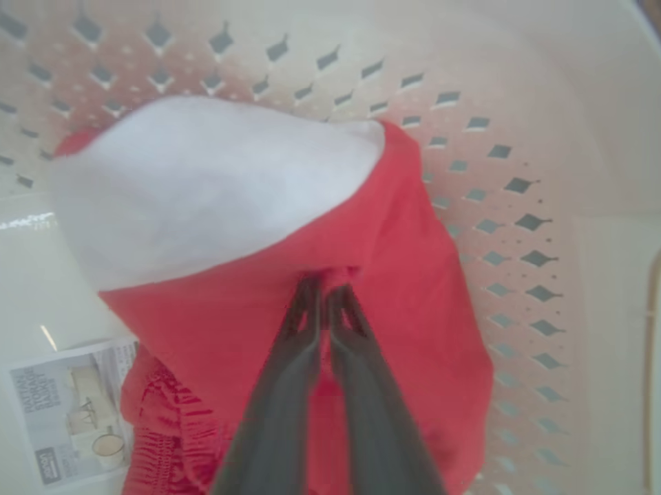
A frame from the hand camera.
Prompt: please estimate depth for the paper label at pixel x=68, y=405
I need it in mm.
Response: 162 mm

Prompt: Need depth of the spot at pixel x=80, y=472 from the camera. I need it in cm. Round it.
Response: 16 cm

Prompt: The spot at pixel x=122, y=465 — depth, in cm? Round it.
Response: 17 cm

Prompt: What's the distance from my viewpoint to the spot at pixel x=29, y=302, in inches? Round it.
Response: 6 in

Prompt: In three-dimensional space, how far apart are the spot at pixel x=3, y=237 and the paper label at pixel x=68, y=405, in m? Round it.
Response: 0.09 m

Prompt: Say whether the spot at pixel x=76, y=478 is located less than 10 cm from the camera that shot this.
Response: no

